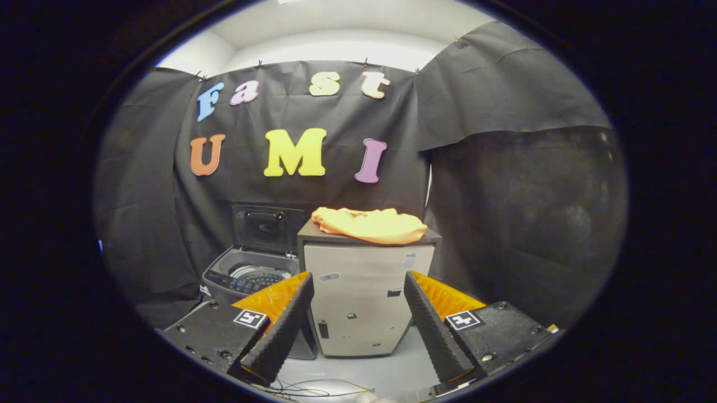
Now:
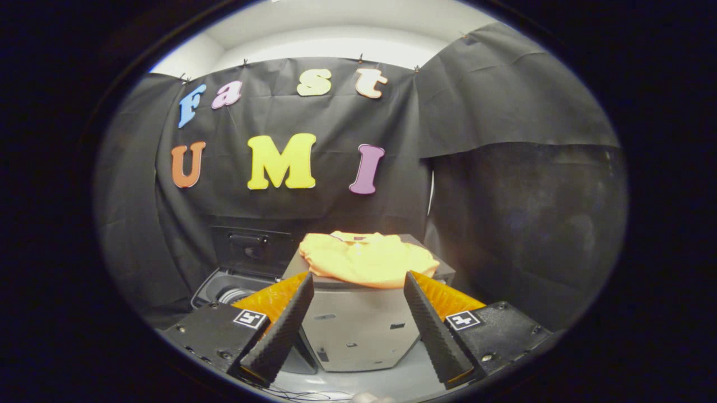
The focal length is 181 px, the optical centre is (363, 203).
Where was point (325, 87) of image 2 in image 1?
[334, 88]
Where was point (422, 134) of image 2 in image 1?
[420, 130]
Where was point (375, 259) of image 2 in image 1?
[374, 223]
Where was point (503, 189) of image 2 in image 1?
[489, 174]
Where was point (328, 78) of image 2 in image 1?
[337, 80]
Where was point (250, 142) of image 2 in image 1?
[267, 135]
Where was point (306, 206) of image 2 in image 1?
[316, 192]
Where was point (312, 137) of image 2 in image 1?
[323, 132]
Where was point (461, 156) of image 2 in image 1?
[454, 148]
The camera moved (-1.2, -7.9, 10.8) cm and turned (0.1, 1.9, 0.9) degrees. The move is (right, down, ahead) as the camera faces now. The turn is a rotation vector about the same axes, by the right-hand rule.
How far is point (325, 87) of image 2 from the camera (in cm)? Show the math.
Same point in image 1: (334, 88)
Lens distortion: too large to triangulate
Depth: about 76.8 cm
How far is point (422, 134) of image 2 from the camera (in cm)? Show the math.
Same point in image 1: (420, 130)
Lens distortion: too large to triangulate
Depth: about 86.9 cm
